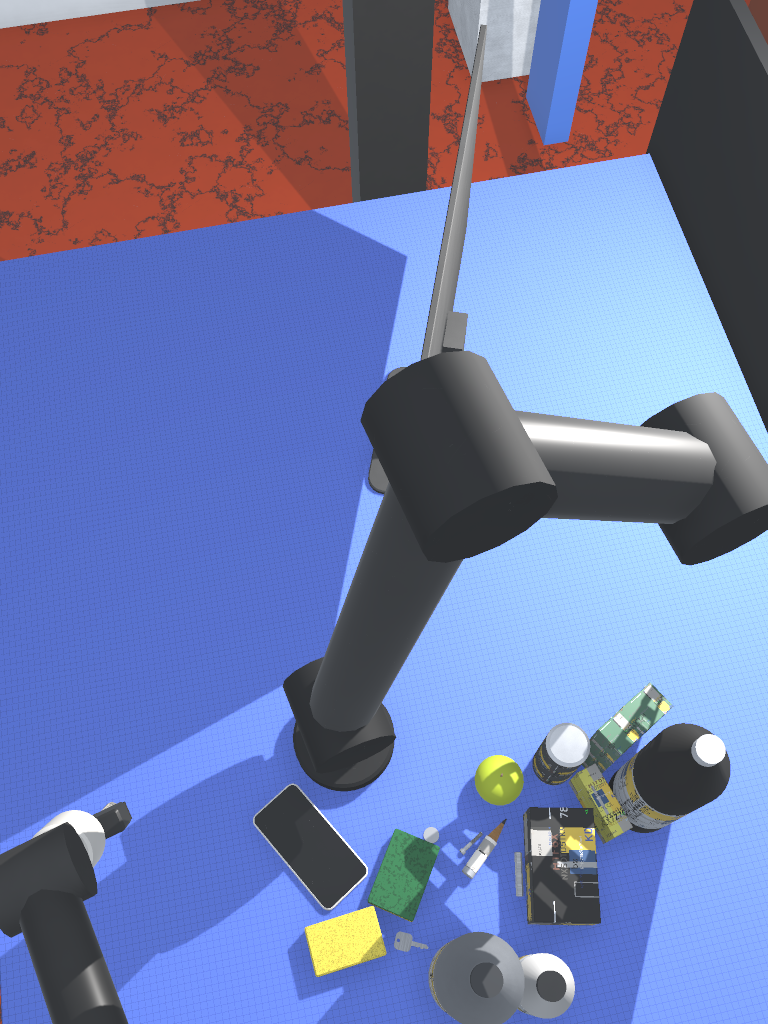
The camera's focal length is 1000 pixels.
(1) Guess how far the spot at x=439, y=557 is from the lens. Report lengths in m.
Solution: It's roughly 0.69 meters from the lens.
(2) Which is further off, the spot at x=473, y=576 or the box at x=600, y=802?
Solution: The spot at x=473, y=576 is the more distant one.
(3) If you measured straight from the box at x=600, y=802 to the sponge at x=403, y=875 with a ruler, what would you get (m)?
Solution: Around 0.26 meters.
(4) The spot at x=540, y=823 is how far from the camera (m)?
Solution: Maybe 1.22 meters.
